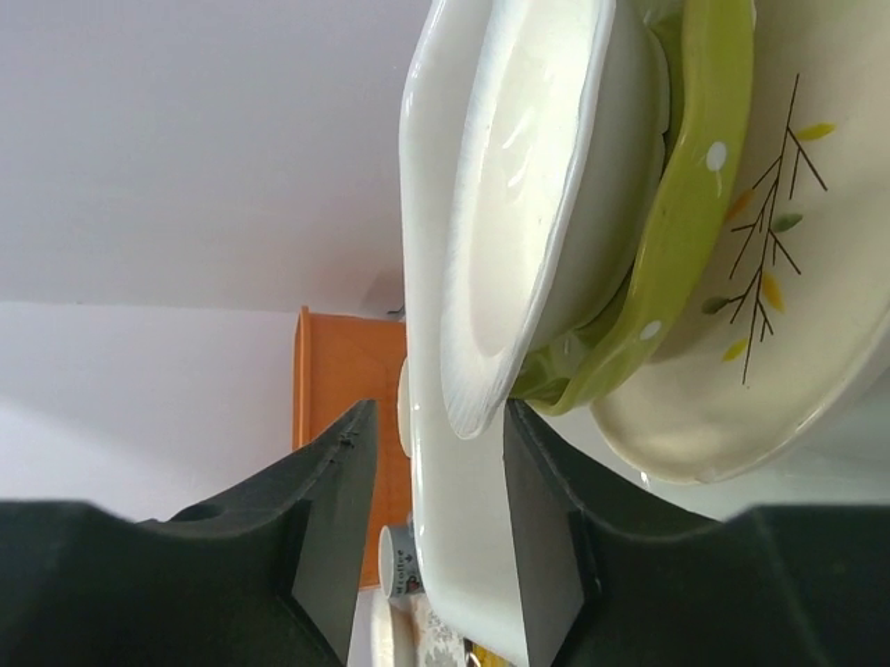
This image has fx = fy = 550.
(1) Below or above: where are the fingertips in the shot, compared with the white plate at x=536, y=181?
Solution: below
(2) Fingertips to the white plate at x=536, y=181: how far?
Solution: approximately 5.8 inches
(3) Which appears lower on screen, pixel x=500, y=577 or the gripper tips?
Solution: pixel x=500, y=577
